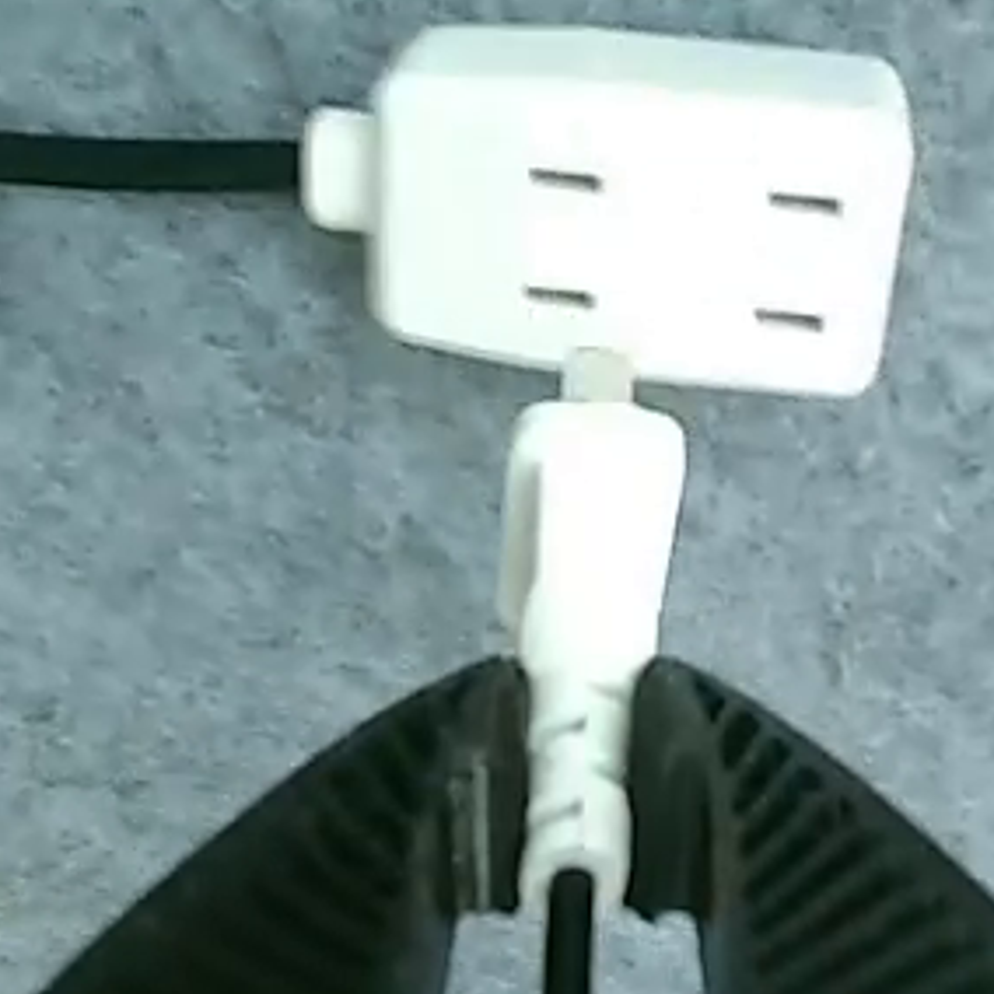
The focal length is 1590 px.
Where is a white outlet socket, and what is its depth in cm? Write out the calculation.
Pixel: (631, 236)
Edges: (303, 172), (902, 232)
Apparent size = √((902 − 303)² + (232 − 172)²) = 602 px
Real size ≈ 6.2 cm
Depth = focal length × real size / apparent size = 1590 × 6.2 / 602 = 16.4 cm
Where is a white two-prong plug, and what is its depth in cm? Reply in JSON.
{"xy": [589, 519], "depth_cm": 13.3}
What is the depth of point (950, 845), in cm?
22.0
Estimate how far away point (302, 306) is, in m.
0.18
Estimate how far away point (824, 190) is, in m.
0.16
